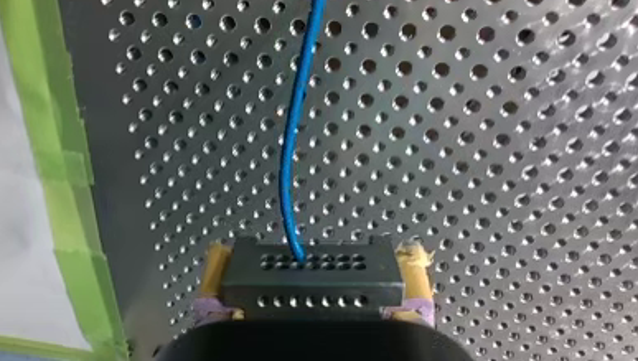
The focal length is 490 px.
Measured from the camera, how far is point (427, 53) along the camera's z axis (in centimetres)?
27.5

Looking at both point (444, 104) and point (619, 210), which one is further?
point (619, 210)

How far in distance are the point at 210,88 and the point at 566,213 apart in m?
0.232

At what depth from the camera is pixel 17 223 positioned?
1.257 ft

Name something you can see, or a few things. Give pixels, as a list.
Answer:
- black connector block [312, 285]
- blue cable [294, 135]

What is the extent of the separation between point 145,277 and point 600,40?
13.65 inches

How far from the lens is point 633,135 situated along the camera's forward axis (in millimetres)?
281

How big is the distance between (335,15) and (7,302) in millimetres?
388

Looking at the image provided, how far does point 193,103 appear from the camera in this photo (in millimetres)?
307

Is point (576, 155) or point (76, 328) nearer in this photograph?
point (576, 155)

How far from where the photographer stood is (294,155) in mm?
318

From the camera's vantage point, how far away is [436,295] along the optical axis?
0.361 metres

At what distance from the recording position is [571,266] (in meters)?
0.332

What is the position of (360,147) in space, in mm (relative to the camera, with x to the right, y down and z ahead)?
(25, -20, 307)

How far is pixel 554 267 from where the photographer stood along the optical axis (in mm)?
336

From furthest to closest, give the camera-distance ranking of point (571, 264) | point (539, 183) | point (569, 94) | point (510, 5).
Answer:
point (571, 264) > point (539, 183) > point (569, 94) > point (510, 5)

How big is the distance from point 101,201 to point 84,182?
0.018m

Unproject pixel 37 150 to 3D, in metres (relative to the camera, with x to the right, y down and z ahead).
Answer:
(-0.196, -0.021, 0.343)
